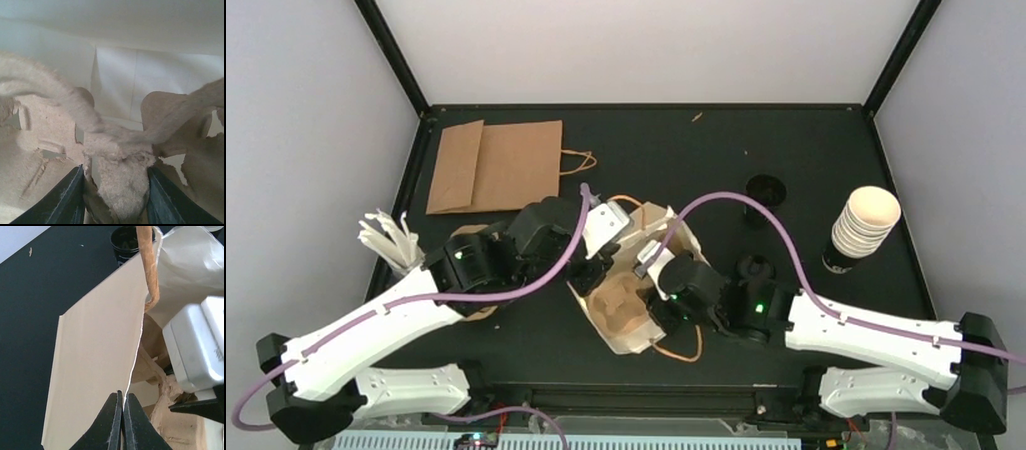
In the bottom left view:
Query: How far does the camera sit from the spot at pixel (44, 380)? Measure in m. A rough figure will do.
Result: 0.40 m
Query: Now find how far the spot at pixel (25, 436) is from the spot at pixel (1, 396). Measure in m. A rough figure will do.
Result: 0.10 m
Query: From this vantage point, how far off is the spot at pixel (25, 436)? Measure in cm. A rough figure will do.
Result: 35 cm
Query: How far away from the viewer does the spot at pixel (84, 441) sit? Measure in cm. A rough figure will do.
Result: 5 cm
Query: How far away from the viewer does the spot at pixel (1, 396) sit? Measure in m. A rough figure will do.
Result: 0.39 m
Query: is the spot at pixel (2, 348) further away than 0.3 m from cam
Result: yep
